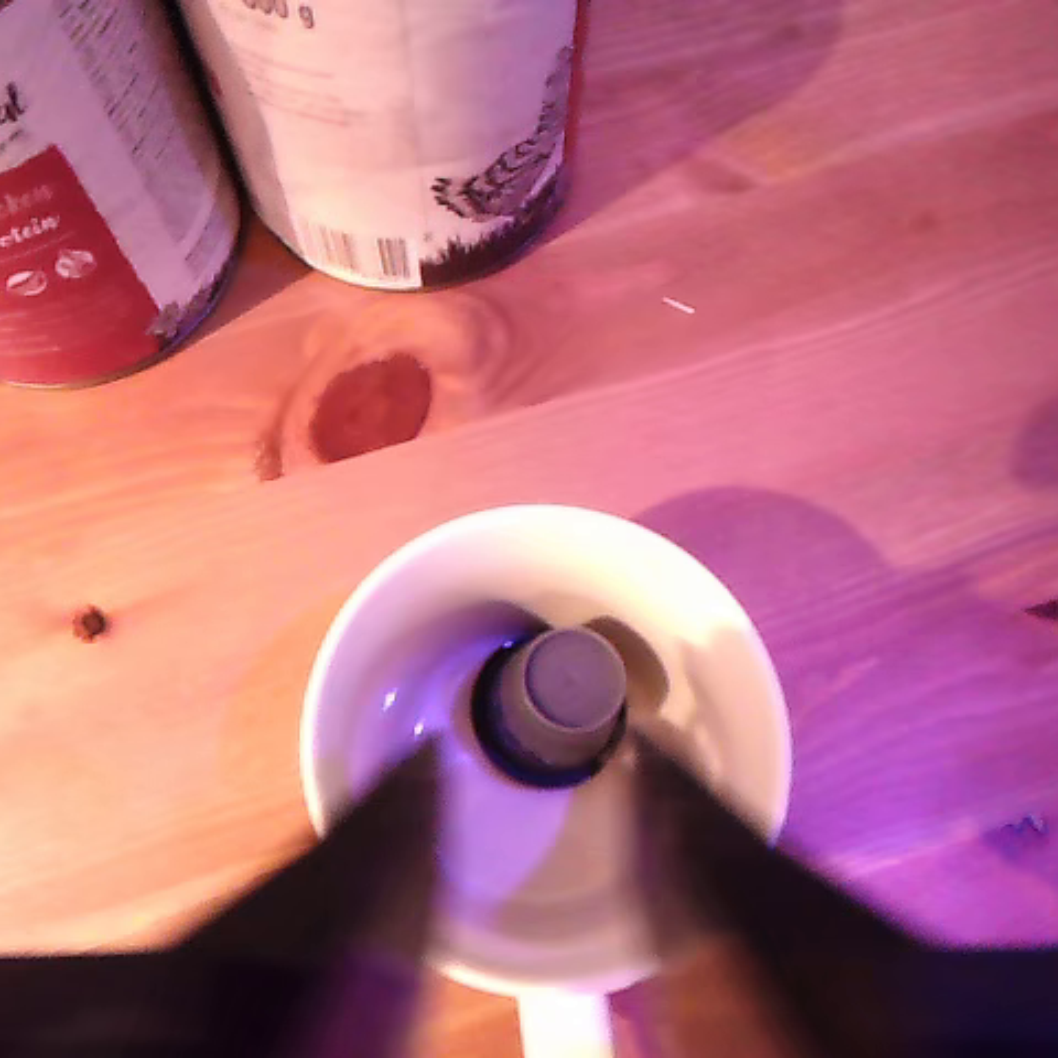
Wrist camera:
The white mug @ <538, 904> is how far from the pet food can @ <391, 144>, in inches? 6.6 inches
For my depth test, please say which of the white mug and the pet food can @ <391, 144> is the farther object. the pet food can
